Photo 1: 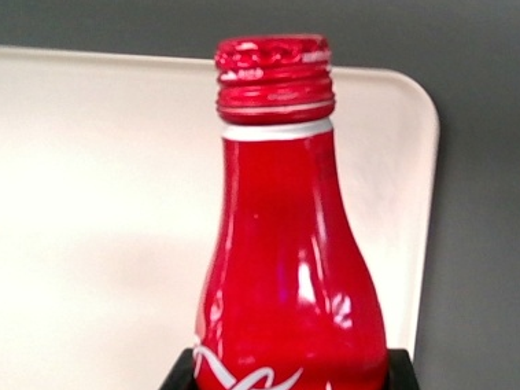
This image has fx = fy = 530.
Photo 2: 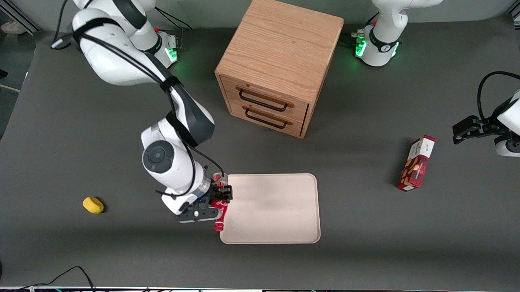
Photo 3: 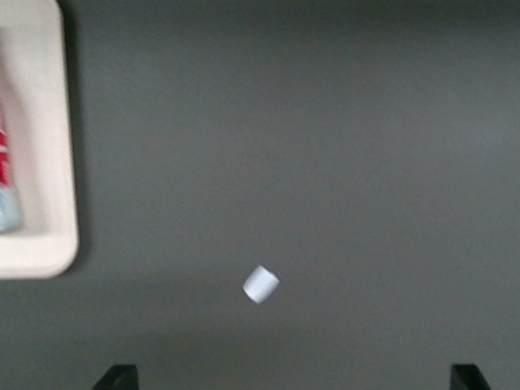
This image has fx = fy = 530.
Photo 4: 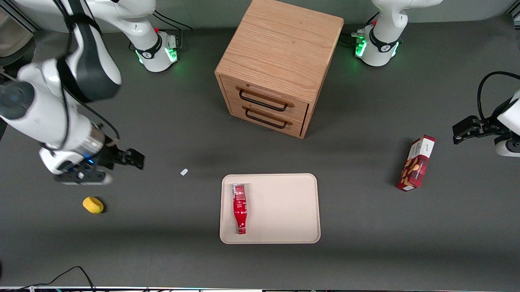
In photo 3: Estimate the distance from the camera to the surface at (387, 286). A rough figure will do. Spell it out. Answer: Forty-eight centimetres
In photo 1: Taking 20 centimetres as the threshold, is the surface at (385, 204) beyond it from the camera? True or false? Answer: True
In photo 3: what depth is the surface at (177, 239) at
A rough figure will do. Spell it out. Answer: Fifty centimetres
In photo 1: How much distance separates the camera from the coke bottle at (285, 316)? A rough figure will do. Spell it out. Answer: Twelve centimetres
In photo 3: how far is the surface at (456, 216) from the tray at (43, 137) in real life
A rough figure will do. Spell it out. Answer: Thirty-nine centimetres
